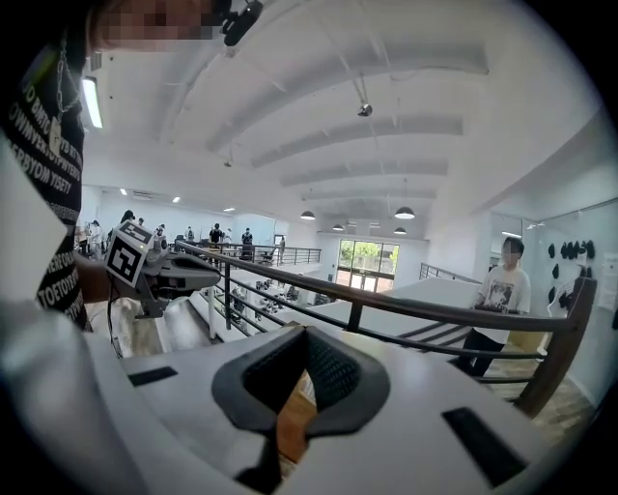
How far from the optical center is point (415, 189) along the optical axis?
13.444ft

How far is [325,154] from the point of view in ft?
11.42

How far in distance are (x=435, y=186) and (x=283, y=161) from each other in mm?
4903

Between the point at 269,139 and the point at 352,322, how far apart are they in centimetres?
411.4

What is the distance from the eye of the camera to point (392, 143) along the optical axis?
2.59 metres

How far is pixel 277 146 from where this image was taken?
3359mm

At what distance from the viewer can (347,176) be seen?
4.14 meters

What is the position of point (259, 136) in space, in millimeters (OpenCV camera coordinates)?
(-1192, -2813, 2913)

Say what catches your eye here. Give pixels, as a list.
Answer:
- white T-shirt (503, 289)

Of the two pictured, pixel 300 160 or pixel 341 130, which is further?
pixel 300 160

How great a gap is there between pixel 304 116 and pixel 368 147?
5.466 feet

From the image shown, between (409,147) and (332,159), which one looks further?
(332,159)

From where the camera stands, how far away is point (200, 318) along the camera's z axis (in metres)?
1.77

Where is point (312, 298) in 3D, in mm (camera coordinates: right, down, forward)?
(247, 2759, 8520)

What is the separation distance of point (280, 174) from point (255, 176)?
0.90m

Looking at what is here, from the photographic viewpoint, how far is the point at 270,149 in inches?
137.42

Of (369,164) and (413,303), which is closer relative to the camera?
(413,303)

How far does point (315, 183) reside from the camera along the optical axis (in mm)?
4974
